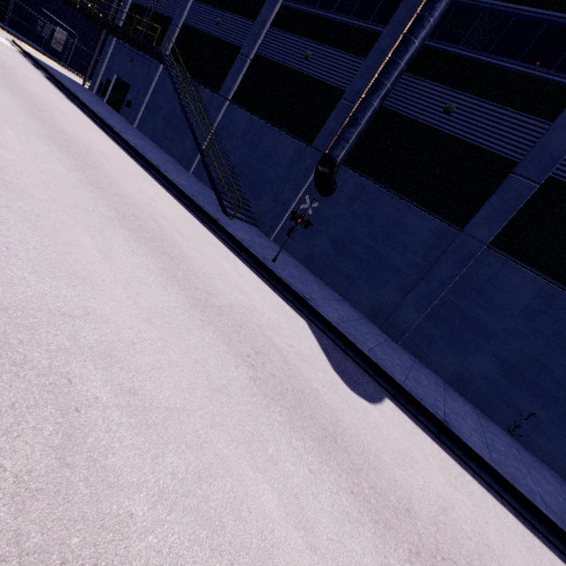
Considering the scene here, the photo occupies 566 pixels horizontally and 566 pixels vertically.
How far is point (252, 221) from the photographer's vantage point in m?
15.9

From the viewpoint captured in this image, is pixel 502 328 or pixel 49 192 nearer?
pixel 49 192

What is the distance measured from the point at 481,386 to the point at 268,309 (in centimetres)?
874

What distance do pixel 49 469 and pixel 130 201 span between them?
7533 mm

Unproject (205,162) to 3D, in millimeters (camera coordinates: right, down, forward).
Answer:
(-3888, -6065, 14219)

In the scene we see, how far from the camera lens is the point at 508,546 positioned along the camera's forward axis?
4.76 metres

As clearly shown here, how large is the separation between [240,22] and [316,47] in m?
6.24

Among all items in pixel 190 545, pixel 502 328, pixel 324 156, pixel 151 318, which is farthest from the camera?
pixel 324 156

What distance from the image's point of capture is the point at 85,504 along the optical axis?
82.0 inches

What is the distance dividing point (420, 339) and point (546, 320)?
156 inches

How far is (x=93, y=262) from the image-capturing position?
4633 millimetres

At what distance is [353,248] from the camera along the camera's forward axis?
13.0 m

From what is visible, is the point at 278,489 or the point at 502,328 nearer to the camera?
the point at 278,489

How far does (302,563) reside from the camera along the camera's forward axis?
8.59 feet

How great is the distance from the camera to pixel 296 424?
4215mm

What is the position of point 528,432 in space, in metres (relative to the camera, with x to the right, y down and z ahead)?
(8.34, 5.09, 9.62)

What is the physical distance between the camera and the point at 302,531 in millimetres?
2875

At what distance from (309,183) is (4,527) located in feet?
47.4

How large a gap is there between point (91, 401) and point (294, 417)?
2711mm

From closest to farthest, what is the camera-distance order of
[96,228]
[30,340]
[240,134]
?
[30,340] → [96,228] → [240,134]

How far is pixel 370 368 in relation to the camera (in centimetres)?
794

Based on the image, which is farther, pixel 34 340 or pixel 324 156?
pixel 324 156

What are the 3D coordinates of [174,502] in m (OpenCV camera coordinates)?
(-0.93, 1.89, 2.43)
